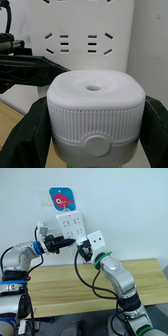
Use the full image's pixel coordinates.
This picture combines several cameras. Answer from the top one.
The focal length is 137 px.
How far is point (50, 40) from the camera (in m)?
0.119
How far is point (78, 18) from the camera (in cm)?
11.1
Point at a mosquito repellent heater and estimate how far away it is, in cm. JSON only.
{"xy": [95, 101], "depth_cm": 6.4}
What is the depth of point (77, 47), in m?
0.121
